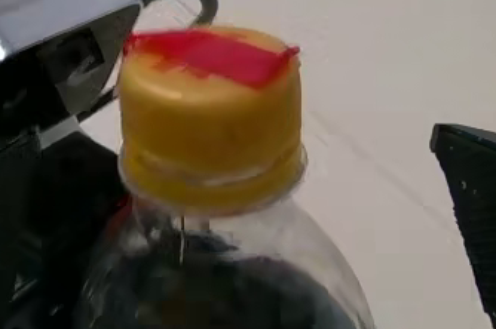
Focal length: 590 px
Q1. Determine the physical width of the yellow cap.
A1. Around 1.1 inches across.

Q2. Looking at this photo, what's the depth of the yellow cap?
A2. The yellow cap sits about 3.2 inches away.

